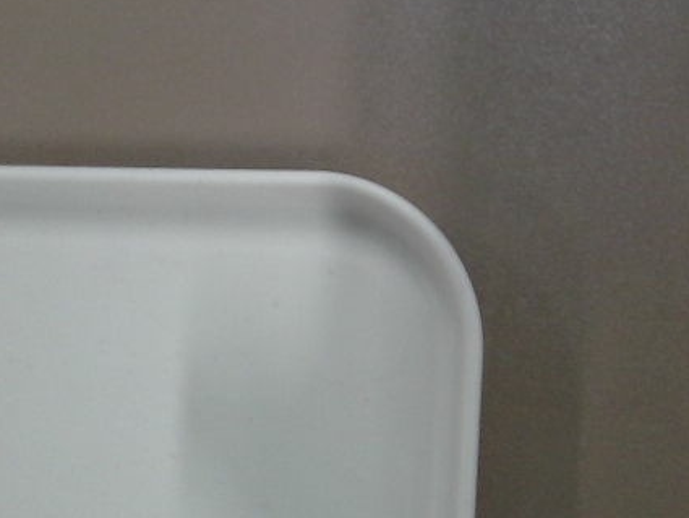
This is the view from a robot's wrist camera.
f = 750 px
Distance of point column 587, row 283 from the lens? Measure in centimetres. I'd estimate 15.6cm.
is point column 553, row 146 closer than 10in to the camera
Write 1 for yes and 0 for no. 1
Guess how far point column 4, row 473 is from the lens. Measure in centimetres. Close to 17.4cm.
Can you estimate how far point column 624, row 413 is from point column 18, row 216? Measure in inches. roughly 5.6in
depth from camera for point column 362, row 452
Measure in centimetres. Around 16.1cm.
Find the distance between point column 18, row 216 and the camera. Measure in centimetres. I'd estimate 17.6cm.
